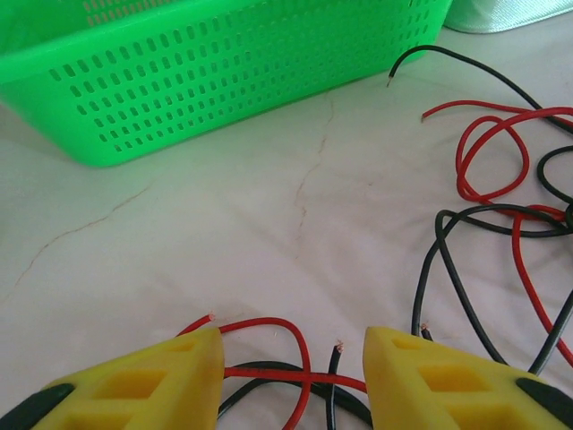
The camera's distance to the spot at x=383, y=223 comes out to 19.2 cm.
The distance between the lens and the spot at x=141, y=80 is 19.6 cm.
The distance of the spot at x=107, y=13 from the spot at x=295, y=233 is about 32.4 cm.
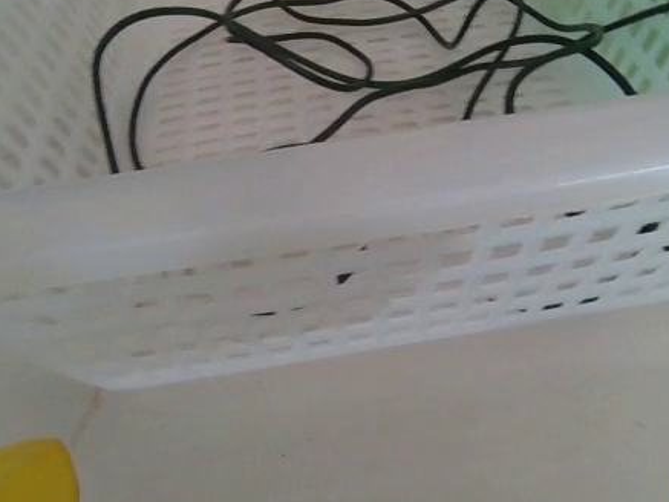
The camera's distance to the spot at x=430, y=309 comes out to 14.7 cm.
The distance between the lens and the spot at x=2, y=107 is 18.4 cm.
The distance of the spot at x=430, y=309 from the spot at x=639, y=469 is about 6.7 cm.
